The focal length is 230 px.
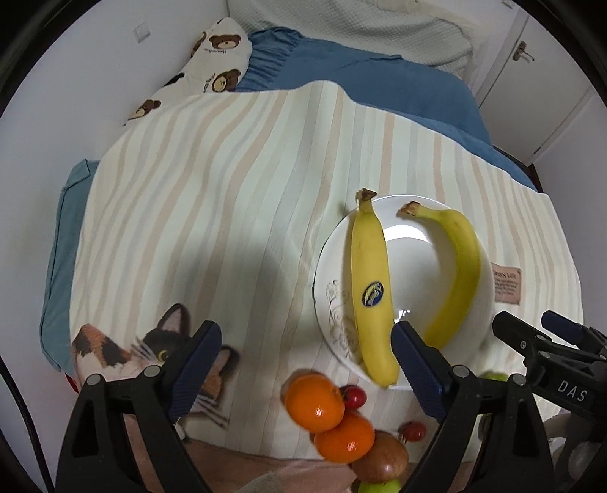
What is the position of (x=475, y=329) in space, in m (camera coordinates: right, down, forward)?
(0.188, 0.079, 0.196)

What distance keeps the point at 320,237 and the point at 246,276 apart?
83 mm

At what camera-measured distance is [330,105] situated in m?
0.231

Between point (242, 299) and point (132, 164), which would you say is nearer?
point (242, 299)

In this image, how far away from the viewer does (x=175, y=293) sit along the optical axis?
0.668 feet

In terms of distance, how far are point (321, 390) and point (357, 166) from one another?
0.782ft

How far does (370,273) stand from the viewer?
209 mm

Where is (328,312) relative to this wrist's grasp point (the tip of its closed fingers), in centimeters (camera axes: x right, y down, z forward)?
(2.4, 1.7, 8.7)

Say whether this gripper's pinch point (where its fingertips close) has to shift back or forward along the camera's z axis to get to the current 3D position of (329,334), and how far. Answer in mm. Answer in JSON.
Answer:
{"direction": "forward", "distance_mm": 84}

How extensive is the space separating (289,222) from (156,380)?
0.190m

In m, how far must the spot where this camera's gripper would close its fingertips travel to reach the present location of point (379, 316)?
0.098

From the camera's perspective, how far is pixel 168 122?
0.243m

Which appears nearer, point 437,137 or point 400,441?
point 400,441

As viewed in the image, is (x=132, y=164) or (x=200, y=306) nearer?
(x=200, y=306)

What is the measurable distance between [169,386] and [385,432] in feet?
0.768

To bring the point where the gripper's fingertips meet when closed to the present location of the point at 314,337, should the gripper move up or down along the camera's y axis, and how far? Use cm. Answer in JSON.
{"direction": "down", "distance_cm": 4.3}

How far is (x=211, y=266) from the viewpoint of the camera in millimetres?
214

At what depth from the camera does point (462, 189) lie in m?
0.253

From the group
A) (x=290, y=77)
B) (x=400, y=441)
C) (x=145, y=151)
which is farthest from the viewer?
(x=290, y=77)

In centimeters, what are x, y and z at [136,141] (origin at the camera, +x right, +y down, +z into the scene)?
(-24.0, -16.7, 24.0)

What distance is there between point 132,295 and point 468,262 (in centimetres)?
35.2

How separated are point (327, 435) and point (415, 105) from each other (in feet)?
3.420

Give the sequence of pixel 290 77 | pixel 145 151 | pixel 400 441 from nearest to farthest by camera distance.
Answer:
pixel 400 441, pixel 145 151, pixel 290 77

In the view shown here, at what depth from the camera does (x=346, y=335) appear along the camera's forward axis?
21.6 cm

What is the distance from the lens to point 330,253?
22.9cm

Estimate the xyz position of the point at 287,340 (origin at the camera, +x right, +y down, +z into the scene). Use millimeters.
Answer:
(-16, 78, 211)

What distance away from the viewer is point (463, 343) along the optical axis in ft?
0.648
